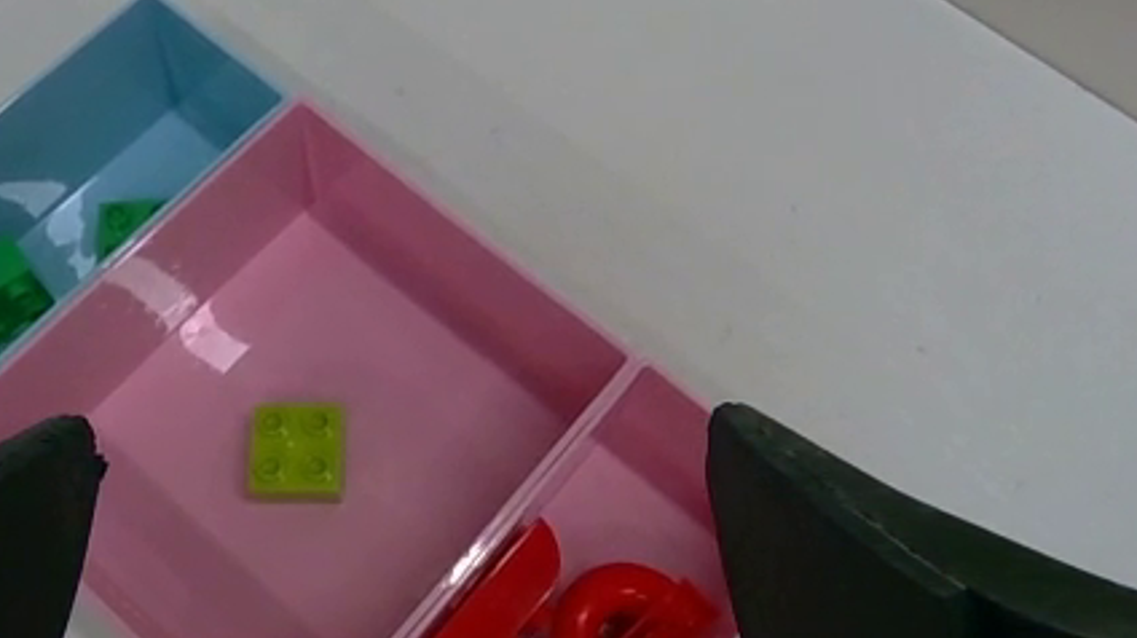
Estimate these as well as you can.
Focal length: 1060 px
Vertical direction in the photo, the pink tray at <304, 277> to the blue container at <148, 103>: up.
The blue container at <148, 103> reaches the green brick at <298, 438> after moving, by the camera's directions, 68 mm right, 128 mm down and 57 mm back.
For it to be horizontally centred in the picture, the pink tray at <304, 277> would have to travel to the right.
